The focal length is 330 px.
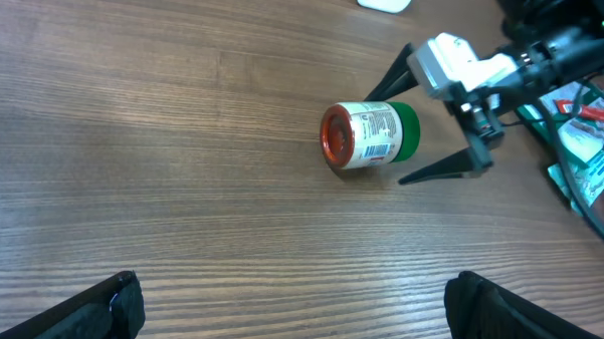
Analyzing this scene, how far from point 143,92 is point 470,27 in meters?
0.544

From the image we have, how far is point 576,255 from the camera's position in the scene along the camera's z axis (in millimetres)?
454

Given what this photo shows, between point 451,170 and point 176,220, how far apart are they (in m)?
0.244

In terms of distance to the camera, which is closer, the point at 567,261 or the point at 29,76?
the point at 29,76

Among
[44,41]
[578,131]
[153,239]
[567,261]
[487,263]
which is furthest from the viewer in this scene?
[578,131]

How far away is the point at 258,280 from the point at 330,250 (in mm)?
76

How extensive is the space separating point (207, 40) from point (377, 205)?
257 millimetres

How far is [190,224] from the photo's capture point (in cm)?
27.7

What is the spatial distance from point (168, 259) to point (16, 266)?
0.326ft

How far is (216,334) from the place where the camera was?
25.5 centimetres

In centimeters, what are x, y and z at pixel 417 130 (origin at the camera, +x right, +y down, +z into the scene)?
(11.7, -3.9, 33.2)

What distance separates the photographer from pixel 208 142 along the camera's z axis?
31.0 centimetres

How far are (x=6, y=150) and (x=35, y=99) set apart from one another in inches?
1.92

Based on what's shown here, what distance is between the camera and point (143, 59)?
1.036 feet

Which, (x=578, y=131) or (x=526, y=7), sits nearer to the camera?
(x=526, y=7)

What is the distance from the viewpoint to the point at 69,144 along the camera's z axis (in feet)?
0.865

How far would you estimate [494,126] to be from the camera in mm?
271

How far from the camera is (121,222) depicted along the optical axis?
0.258m

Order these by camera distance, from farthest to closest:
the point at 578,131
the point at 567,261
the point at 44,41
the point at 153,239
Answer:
1. the point at 578,131
2. the point at 567,261
3. the point at 44,41
4. the point at 153,239

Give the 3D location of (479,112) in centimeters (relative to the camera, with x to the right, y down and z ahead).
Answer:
(14.9, -4.8, 27.3)

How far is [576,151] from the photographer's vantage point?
1.562 feet

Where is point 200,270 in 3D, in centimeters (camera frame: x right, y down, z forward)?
(-8.4, 8.4, 26.7)
